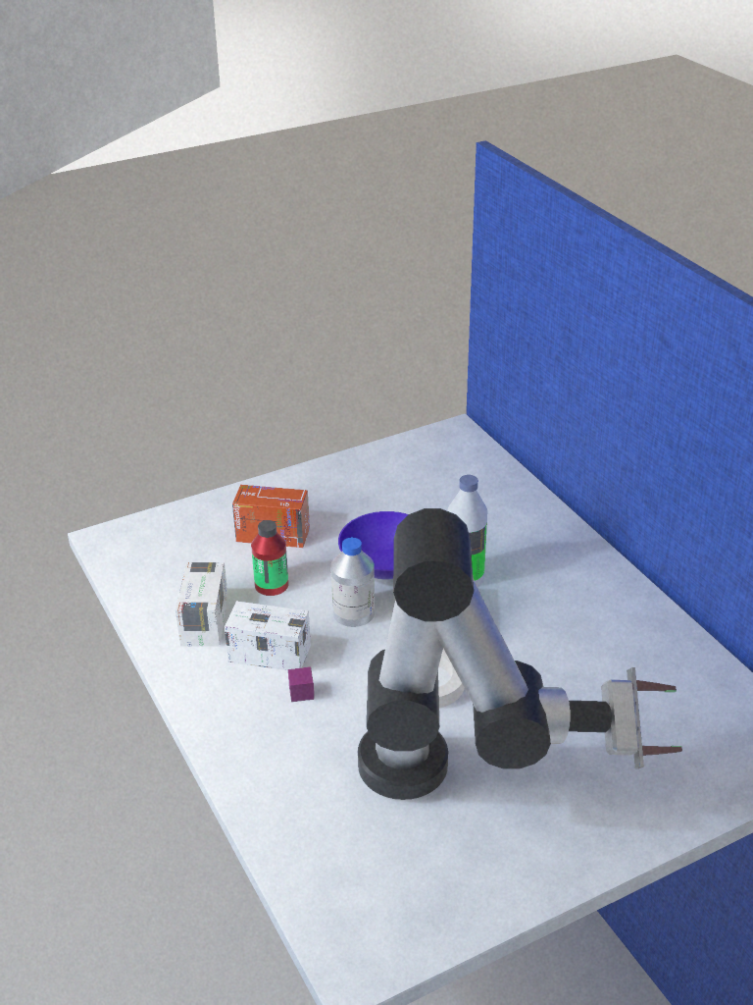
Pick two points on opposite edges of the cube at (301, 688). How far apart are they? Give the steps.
Actual size ≈ 4.7 cm
Edge pixels: (299, 669), (303, 700)
Size in the image = sqrt((303 - 299)^2 + (700 - 669)^2) = 31 px
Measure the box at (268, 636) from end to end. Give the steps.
Actual size ≈ 13.2 cm
Edge pixels: (225, 630), (309, 642)
Size in the image = sqrt((309 - 225)^2 + (642 - 630)^2) = 85 px
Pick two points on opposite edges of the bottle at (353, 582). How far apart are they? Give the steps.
Actual size ≈ 6.7 cm
Edge pixels: (331, 582), (374, 582)
Size in the image = 374 - 331 = 43 px
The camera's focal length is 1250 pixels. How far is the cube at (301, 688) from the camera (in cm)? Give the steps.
Depth = focal length * actual size / size in the image = 1250 * 4.7 / 31 = 189.5 cm
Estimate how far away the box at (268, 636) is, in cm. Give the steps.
Depth = focal length * actual size / size in the image = 1250 * 13.2 / 85 = 194.1 cm
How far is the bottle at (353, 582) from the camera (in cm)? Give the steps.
Depth = focal length * actual size / size in the image = 1250 * 6.7 / 43 = 194.8 cm
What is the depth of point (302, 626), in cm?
190.2
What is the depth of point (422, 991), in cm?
150.4
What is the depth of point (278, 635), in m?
1.89
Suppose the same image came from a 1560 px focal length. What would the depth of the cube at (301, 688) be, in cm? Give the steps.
Depth = focal length * actual size / size in the image = 1560 * 4.7 / 31 = 236.5 cm
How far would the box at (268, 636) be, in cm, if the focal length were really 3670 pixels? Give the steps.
Depth = focal length * actual size / size in the image = 3670 * 13.2 / 85 = 569.9 cm
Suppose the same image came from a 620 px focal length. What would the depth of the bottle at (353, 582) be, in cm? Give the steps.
Depth = focal length * actual size / size in the image = 620 * 6.7 / 43 = 96.6 cm
